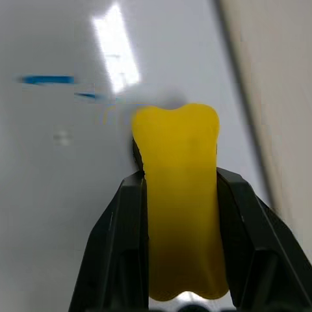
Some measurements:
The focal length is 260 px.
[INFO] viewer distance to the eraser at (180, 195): 8 cm.
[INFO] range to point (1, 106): 10 cm.
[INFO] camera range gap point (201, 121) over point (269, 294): 3 cm.
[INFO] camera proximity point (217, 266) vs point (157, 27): Point (217, 266).
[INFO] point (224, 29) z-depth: 12 cm.
